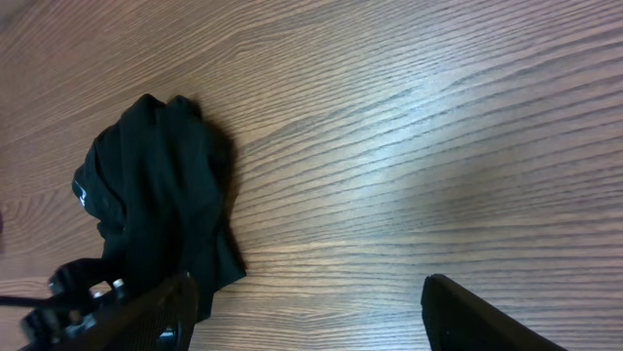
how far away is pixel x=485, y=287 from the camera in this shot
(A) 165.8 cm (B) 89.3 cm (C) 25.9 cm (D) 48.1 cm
C
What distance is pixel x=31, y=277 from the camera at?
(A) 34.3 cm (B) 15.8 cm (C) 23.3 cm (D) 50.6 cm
D
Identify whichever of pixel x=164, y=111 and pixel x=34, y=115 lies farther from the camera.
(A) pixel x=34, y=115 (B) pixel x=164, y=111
A
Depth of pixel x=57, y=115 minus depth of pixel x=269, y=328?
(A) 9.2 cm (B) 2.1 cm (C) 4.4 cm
A
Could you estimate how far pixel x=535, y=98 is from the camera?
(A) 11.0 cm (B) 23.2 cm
B
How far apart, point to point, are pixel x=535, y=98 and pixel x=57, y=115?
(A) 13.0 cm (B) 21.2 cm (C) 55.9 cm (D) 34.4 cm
C
